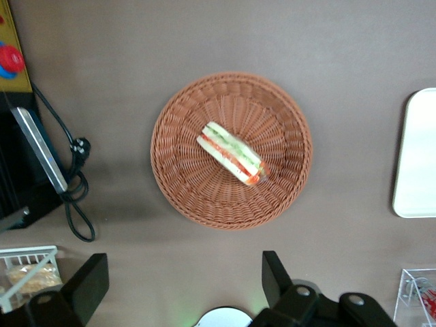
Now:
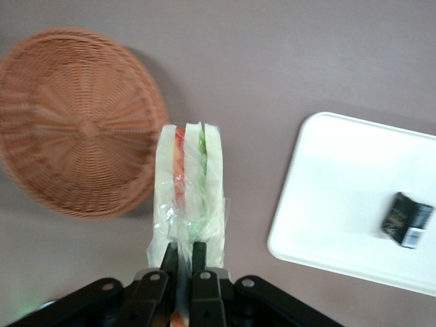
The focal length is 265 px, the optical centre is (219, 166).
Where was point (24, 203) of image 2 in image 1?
[173, 231]
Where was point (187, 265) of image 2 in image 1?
moved
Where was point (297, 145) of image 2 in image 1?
[405, 121]
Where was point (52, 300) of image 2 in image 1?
[208, 310]
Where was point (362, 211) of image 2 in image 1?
out of view
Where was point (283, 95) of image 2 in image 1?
[387, 83]
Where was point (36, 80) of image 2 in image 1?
[181, 122]
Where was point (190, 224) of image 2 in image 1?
out of view
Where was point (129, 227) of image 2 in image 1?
[270, 227]
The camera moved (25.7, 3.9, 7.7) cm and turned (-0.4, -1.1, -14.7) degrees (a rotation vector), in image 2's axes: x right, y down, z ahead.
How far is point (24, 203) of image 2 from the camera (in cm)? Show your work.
Match in image 1: (173, 231)
Lens distortion: small
Without the rotation = (173, 231) rotated by (0.4, 1.1, 14.7) degrees = (164, 216)
Shift in x = 164 - 24 = 140 px
Pixels from centre = 164 - 219 = -55 px
Depth = (focal length * move right - pixels from centre * move ahead) / shift = (265 * 25.7 - (-55) * 7.7) / 140 = (6810.5 - (-423.5)) / 140 = 7234 / 140 = 51.7 cm
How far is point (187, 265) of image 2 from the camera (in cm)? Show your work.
Match in image 1: it moved, so can't triangulate
Estimated depth: about 13.8 cm
